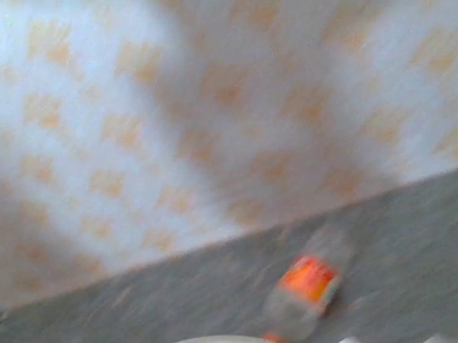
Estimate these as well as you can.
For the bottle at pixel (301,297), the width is 5.6 cm.
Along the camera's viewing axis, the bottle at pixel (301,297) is 51.3 cm out.
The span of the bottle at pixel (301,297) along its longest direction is 13.4 cm.
